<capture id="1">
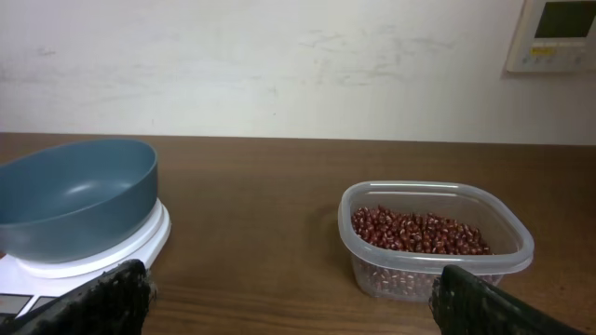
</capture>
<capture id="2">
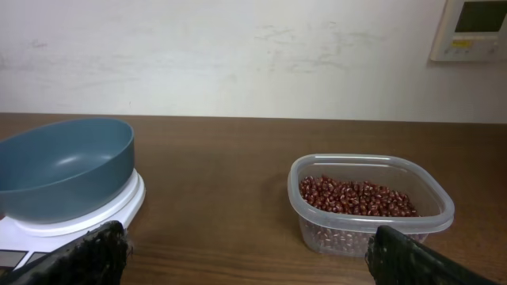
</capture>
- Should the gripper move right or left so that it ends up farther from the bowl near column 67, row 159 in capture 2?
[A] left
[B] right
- B
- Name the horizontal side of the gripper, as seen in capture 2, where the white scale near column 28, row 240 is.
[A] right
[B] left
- B
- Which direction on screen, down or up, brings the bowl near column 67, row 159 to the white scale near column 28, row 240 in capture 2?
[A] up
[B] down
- B
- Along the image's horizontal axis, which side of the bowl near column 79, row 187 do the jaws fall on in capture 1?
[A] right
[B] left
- A
